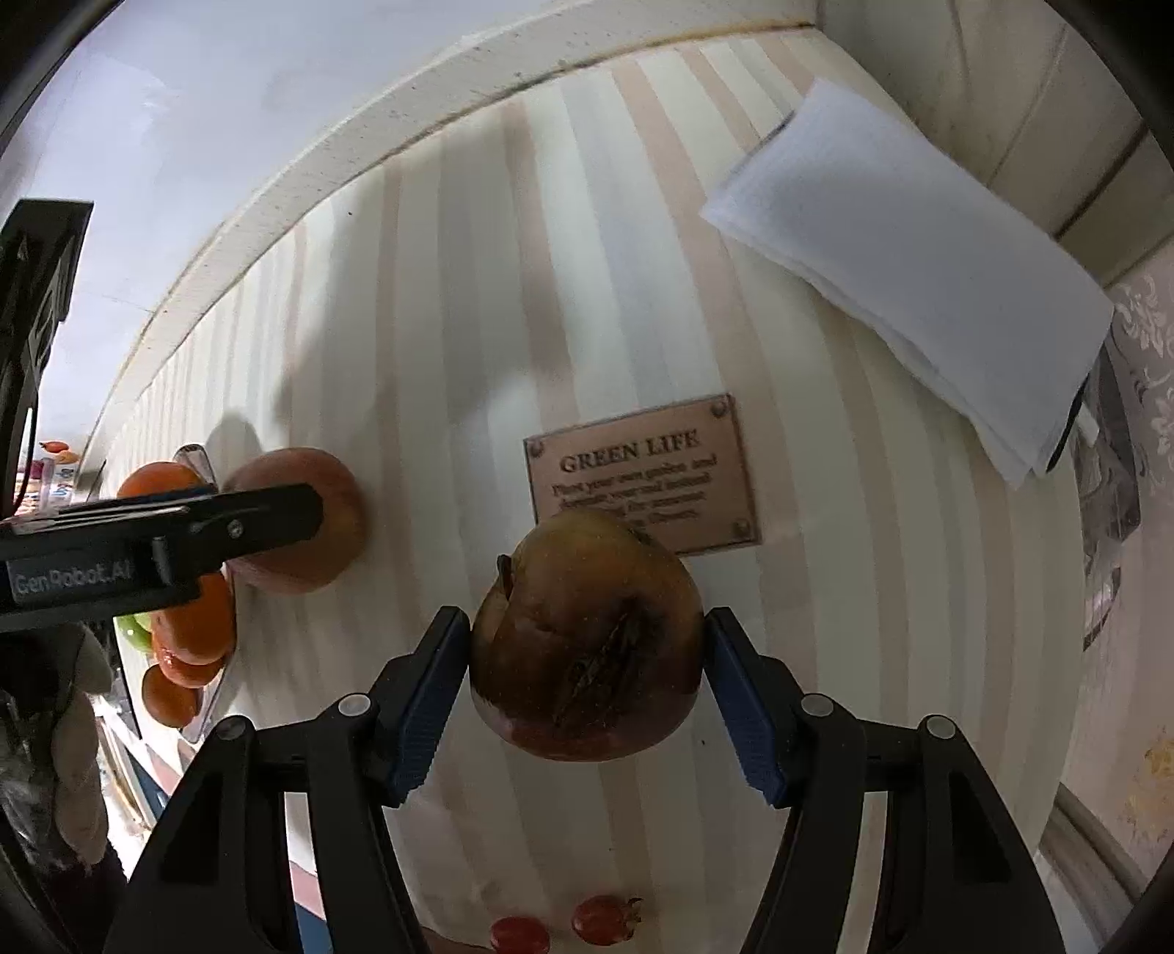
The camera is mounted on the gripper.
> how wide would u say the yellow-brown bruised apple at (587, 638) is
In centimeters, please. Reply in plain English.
A gripper closing on the yellow-brown bruised apple at (587, 638) needs an opening of about 5.3 centimeters.
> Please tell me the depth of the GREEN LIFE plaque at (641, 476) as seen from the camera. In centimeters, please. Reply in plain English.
In camera coordinates, the GREEN LIFE plaque at (641, 476) has a depth of 14.9 centimeters.
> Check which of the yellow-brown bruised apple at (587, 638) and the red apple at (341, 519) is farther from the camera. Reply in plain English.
Of the yellow-brown bruised apple at (587, 638) and the red apple at (341, 519), the more remote from the camera is the red apple.
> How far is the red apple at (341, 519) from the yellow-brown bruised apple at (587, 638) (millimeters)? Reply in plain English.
The 3D distance between the red apple at (341, 519) and the yellow-brown bruised apple at (587, 638) comes to 121 millimeters.
